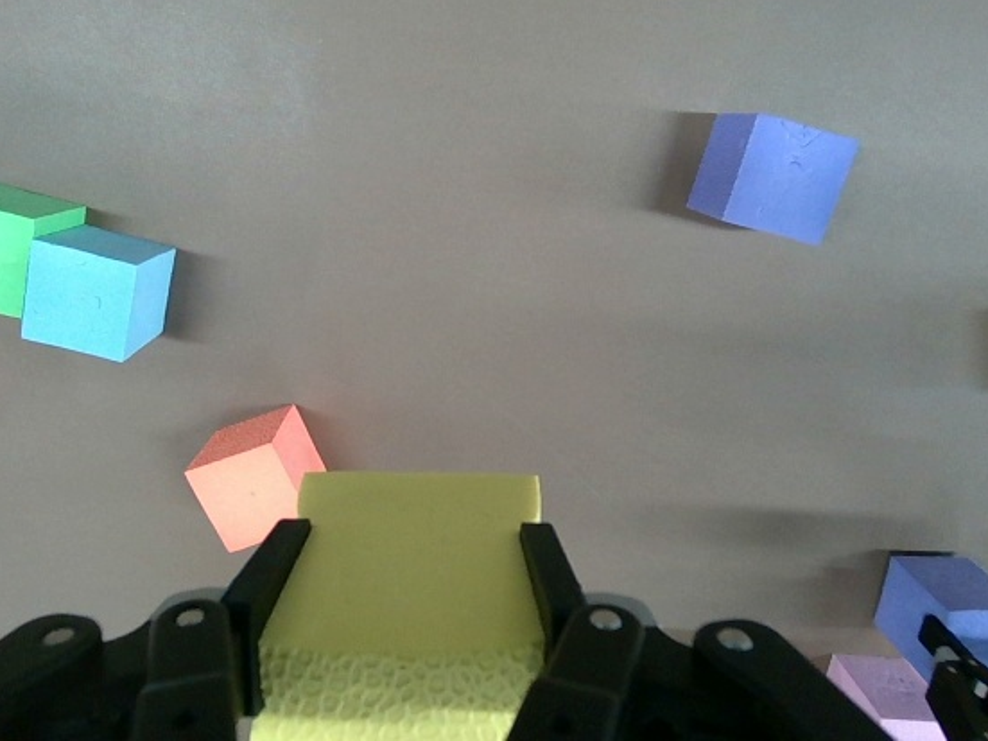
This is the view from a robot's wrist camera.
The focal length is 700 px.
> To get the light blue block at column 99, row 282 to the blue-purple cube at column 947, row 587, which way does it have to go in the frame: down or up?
down
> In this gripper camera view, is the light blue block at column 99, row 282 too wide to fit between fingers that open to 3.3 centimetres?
yes
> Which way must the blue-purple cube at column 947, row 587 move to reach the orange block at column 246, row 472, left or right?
left
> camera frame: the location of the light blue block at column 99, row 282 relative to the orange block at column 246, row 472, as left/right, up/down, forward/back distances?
left by 7.2 centimetres; up by 11.4 centimetres; back by 3.5 centimetres
